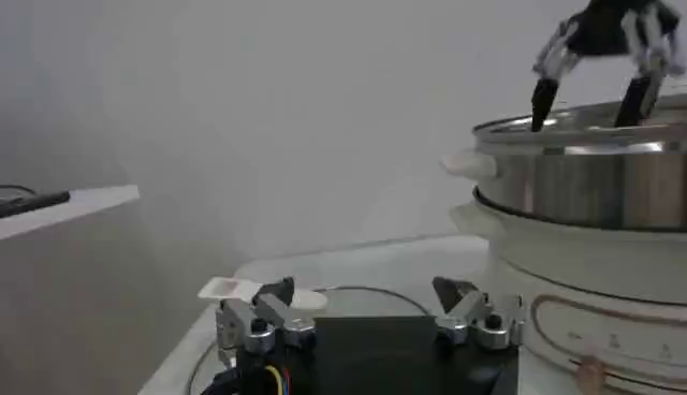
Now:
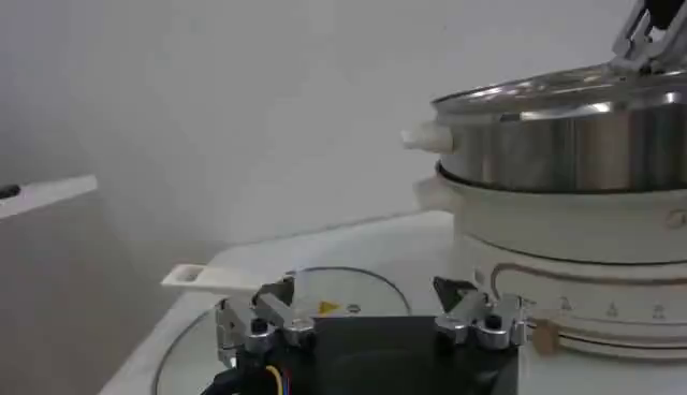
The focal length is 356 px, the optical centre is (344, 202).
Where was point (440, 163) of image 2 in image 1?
[478, 189]
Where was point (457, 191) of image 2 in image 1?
[496, 218]
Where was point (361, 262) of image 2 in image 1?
[388, 283]
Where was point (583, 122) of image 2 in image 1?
[634, 160]
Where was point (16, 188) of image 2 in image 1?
[67, 194]
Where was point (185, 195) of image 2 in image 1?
[216, 208]
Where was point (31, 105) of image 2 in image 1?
[81, 117]
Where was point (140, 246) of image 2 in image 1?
[169, 255]
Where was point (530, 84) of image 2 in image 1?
[568, 114]
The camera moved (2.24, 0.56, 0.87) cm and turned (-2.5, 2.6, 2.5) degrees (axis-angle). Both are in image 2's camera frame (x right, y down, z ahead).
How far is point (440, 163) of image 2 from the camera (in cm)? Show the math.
In image 1: (478, 189)
Lens distortion: small
Without the rotation = (478, 189) rotated by (2.5, -2.6, -2.5) degrees = (459, 168)
Disparity in x = 459 - 440 = 19 px
Pixels from centre = 459 - 344 = 115 px
Depth = (focal length * move right - pixels from centre * move ahead) / disparity = (356 * 2.24 - 115 * 0.87) / 19 = (797.44 - 100.05) / 19 = 697.39 / 19 = 36.7 cm
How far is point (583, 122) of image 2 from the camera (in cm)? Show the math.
In image 1: (634, 160)
Lens distortion: small
Without the rotation = (634, 160) rotated by (2.5, -2.6, -2.5) degrees = (608, 134)
Disparity in x = 608 - 583 = 25 px
Pixels from centre = 608 - 344 = 264 px
Depth = (focal length * move right - pixels from centre * move ahead) / disparity = (356 * 2.24 - 264 * 0.87) / 25 = (797.44 - 229.68) / 25 = 567.76 / 25 = 22.7 cm
